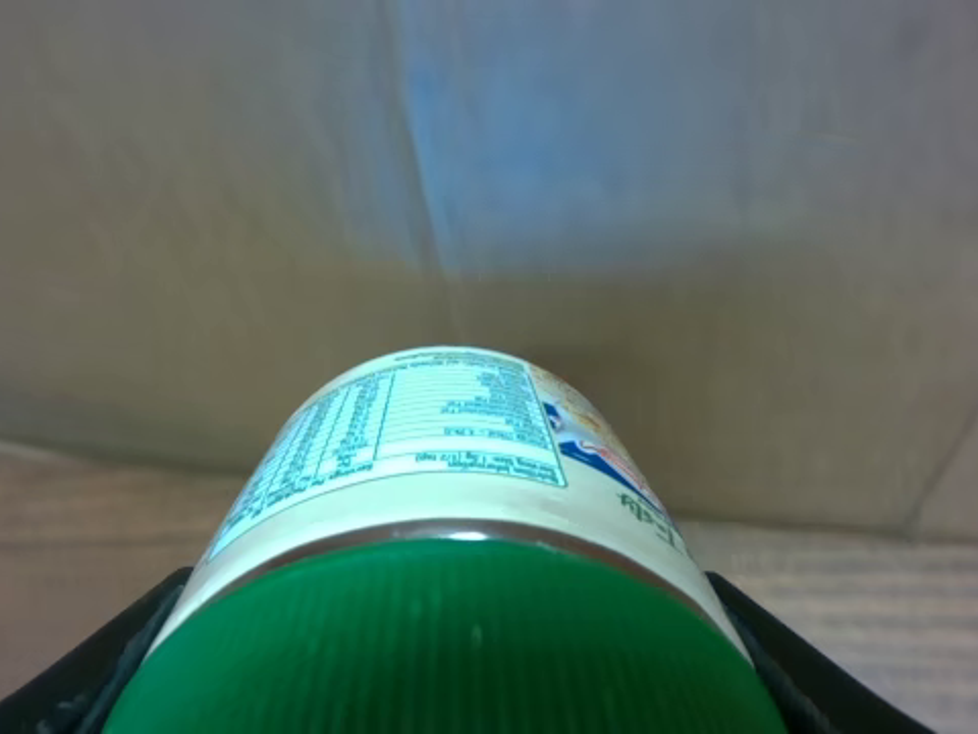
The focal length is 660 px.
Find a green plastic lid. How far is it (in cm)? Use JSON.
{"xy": [400, 635], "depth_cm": 5.6}
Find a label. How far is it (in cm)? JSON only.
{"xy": [441, 414], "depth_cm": 8.8}
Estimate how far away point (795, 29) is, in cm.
11.8
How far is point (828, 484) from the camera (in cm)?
21.3
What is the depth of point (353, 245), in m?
0.182
